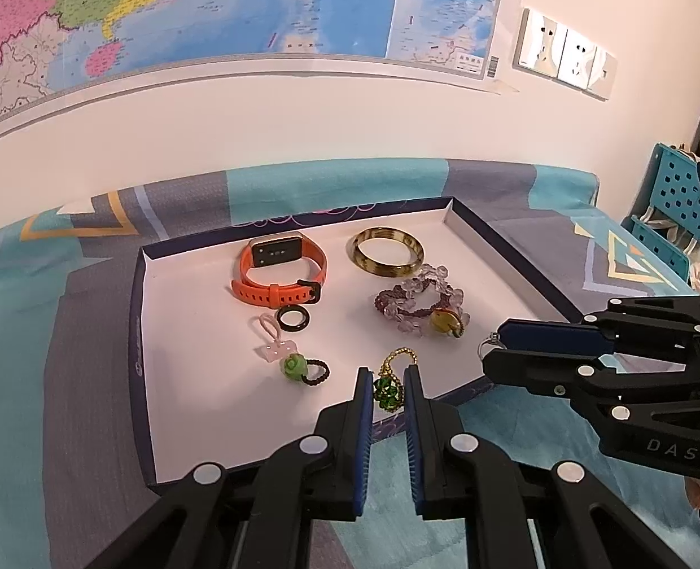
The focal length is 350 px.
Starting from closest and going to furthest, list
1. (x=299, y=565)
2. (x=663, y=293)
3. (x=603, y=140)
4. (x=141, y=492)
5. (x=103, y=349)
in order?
(x=299, y=565) → (x=141, y=492) → (x=103, y=349) → (x=663, y=293) → (x=603, y=140)

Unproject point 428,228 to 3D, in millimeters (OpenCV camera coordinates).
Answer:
(78, -57, 338)

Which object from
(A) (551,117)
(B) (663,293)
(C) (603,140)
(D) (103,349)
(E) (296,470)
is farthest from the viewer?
(C) (603,140)

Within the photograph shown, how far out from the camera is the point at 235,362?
20.3 centimetres

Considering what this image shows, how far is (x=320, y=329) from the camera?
0.755 ft

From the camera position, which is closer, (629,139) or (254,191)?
(254,191)

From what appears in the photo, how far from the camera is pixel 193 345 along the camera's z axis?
208 mm

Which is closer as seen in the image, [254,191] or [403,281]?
[403,281]

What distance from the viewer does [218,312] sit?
0.757ft

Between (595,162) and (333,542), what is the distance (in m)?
0.70

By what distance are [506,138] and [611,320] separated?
0.36m

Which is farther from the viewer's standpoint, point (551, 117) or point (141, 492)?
point (551, 117)

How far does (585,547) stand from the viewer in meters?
0.04

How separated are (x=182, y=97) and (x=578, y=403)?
0.36 metres

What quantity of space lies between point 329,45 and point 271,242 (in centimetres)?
19.8

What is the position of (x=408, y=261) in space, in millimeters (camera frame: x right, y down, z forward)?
(50, -20, 294)

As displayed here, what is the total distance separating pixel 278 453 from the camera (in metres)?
0.08

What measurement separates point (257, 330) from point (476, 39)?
38.1cm

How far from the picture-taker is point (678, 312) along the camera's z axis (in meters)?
0.12

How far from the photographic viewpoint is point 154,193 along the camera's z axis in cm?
28.3

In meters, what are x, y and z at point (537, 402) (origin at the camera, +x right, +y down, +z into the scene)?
(0.122, 0.079, 0.196)

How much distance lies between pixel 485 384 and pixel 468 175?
0.30 metres

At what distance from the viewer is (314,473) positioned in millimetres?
73
